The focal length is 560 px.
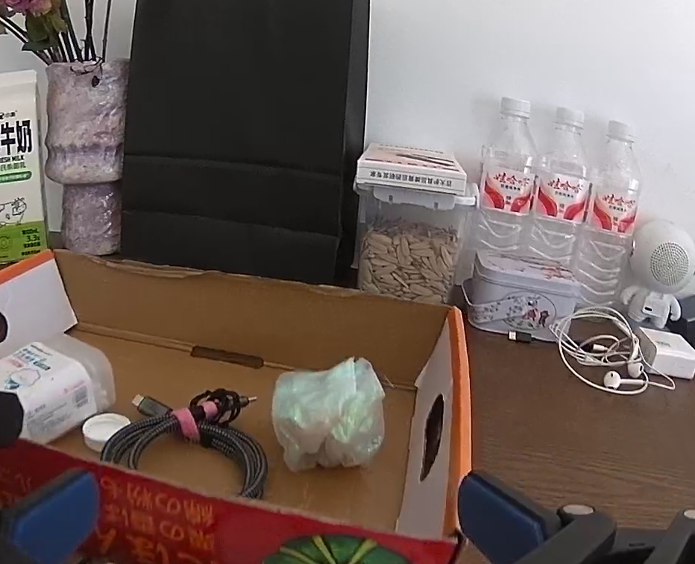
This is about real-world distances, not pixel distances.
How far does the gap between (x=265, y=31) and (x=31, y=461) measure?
1.525ft

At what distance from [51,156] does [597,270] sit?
64.1 centimetres

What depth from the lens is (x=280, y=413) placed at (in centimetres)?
28.2

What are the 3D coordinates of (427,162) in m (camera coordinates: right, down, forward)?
(0.076, -0.112, 0.508)

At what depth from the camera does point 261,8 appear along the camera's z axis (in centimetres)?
51.2

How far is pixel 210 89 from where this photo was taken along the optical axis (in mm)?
545

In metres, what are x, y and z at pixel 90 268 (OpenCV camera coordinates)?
(-0.207, -0.014, 0.416)

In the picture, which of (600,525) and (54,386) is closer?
(600,525)

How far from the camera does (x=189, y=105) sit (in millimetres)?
554

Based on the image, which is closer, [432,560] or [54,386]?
[432,560]

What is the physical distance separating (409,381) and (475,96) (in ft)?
1.18

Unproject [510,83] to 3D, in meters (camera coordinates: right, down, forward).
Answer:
(0.187, -0.225, 0.582)

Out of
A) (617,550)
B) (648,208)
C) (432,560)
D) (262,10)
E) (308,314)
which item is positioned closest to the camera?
(617,550)

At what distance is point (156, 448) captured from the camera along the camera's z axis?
0.991 feet

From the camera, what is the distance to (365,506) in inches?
11.01

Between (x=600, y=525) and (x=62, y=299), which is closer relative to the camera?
(x=600, y=525)

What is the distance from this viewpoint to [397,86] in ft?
2.00

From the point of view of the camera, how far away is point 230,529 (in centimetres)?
18.2

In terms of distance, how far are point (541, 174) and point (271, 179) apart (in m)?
0.29

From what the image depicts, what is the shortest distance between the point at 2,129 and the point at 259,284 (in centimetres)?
40.0

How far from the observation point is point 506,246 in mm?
585

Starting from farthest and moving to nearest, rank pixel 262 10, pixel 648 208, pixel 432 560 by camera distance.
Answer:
pixel 648 208 > pixel 262 10 > pixel 432 560

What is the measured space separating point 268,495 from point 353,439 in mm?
56
